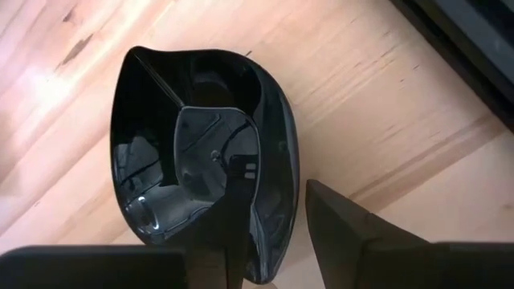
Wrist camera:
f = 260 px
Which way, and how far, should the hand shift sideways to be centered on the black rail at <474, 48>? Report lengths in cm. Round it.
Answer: Maybe 6 cm right.
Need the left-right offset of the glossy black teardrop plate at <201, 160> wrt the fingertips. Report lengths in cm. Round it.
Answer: 3 cm left or so.
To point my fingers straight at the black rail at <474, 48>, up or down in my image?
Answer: Up, in its own frame.
